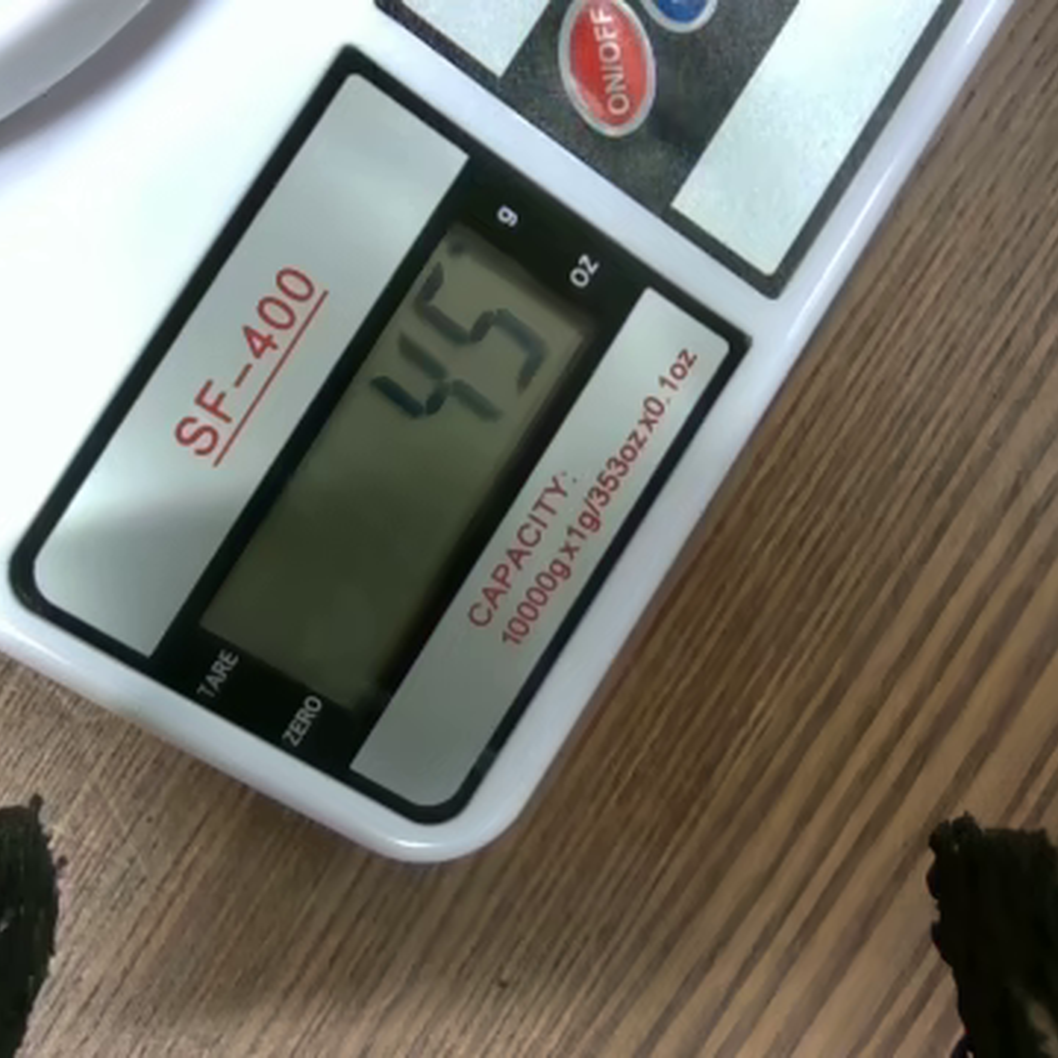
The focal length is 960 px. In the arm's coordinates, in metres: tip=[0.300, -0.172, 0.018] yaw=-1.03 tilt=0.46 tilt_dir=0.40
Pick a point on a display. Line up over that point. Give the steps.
Display: pixel (357, 545)
Spot straight below the gripper: (503, 822)
Offset right in the image ≈ -0.017 m
Offset up in the image ≈ 0.032 m
Image right, in the arm's axes = (cos(yaw), sin(yaw)) = (cos(-1.03), sin(-1.03)) = (0.515, -0.857)
Image up, in the arm's axes = (-sin(yaw), cos(yaw)) = (0.857, 0.515)
Move = offset right × image right + offset up × image up = -0.017 × (0.515, -0.857) + 0.032 × (0.857, 0.515) = (0.019, 0.031) m
Target = tip + move = (0.300, -0.172) + (0.019, 0.031) = (0.319, -0.141) m
Distance to move = √(0.019² + 0.031²) = 0.036 m
Lined up before moving (within 0.02 m)? 0.036 ≥ 0.02, so no
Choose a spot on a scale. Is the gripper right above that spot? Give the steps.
Scale: pixel (260, 383)
Spot straight below the gripper: (503, 822)
Offset right in the image ≈ -0.027 m
Offset up in the image ≈ 0.049 m
Image right, in the arm's axes = (cos(yaw), sin(yaw)) = (cos(-1.03), sin(-1.03)) = (0.515, -0.857)
Image up, in the arm's axes = (-sin(yaw), cos(yaw)) = (0.857, 0.515)
Move = offset right × image right + offset up × image up = -0.027 × (0.515, -0.857) + 0.049 × (0.857, 0.515) = (0.028, 0.048) m
Target = tip + move = (0.300, -0.172) + (0.028, 0.048) = (0.328, -0.124) m
Distance to move = √(0.028² + 0.048²) = 0.056 m
Lined up (within 0.02 m)? 0.056 ≥ 0.02, so no
